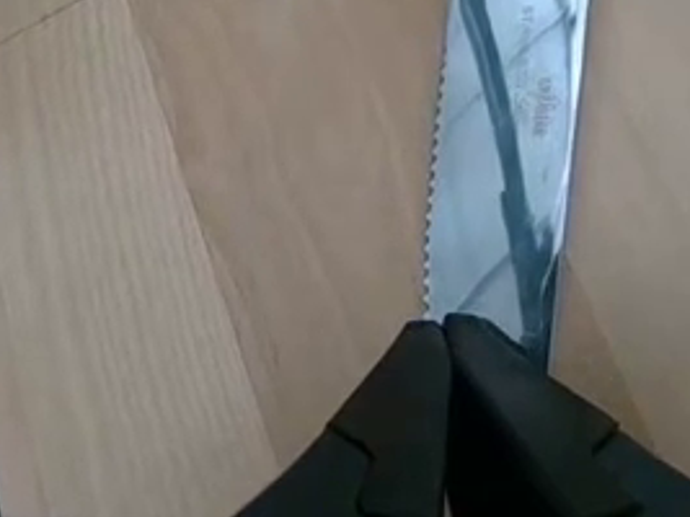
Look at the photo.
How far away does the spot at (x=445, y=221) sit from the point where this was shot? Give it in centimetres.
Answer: 9.2 cm
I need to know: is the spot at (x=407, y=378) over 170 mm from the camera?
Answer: no
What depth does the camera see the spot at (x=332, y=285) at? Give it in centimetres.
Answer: 9.5 cm
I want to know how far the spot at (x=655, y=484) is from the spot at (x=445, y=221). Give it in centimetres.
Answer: 3.7 cm
